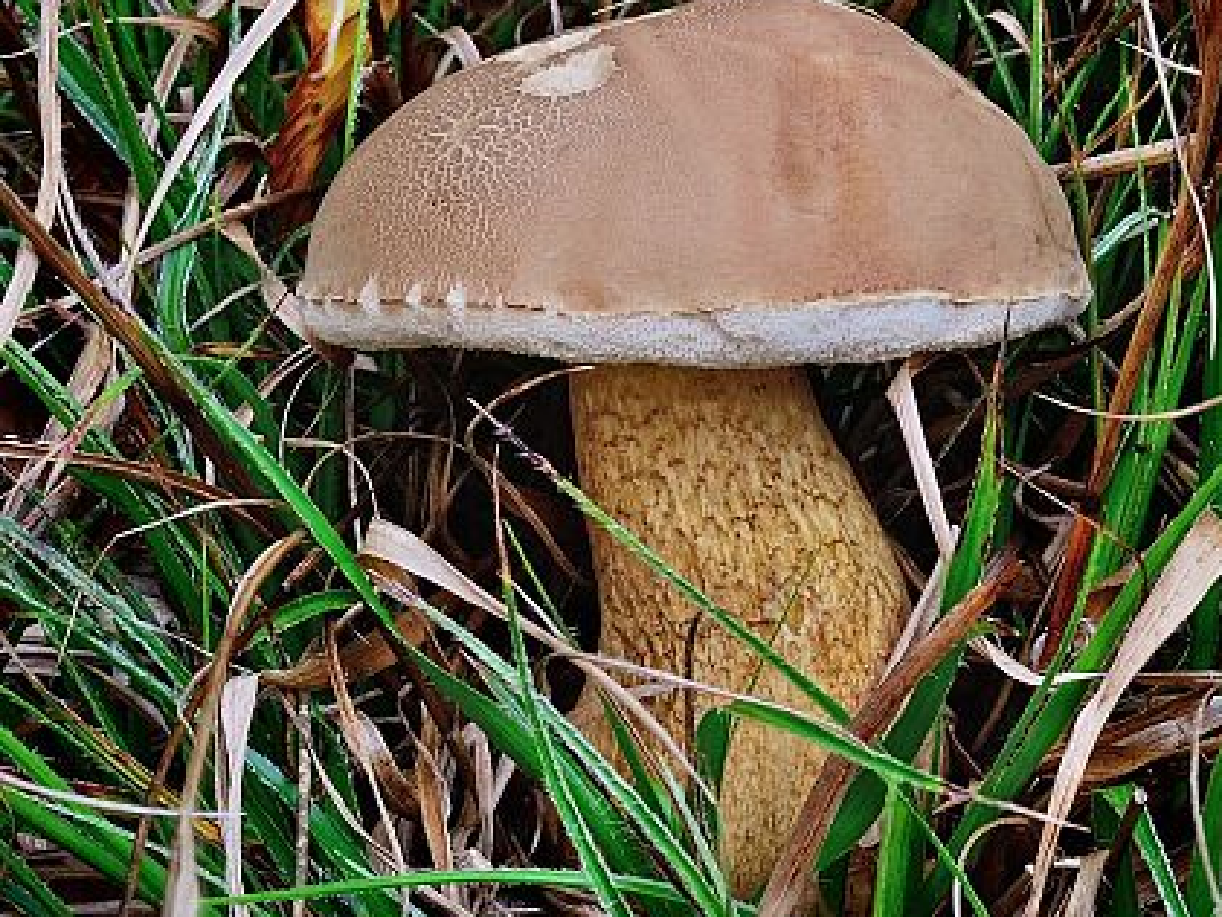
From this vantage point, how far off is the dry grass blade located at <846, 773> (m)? 0.301 meters
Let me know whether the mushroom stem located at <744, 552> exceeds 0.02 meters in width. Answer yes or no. yes
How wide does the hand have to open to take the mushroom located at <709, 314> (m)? 0.094 meters
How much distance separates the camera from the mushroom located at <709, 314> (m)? 0.301 meters
